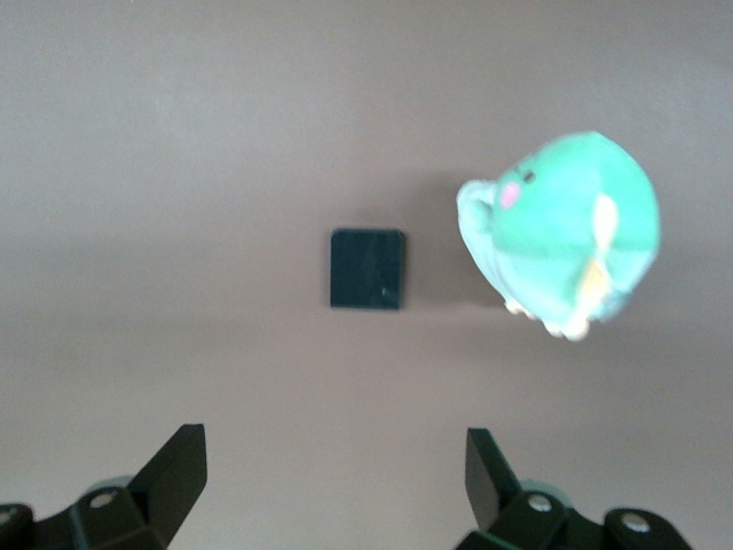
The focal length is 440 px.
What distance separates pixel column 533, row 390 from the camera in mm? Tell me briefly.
Around 481 mm.
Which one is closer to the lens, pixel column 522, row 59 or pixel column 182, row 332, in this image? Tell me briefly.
Pixel column 522, row 59.
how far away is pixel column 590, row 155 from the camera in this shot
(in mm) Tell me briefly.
Looks like 270 mm.
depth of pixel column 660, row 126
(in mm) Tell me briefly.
About 411 mm from the camera.
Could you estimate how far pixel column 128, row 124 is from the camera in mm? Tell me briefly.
Around 445 mm.
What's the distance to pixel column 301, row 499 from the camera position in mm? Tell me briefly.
About 535 mm from the camera.
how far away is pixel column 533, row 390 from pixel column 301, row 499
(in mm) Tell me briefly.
Roughly 304 mm.
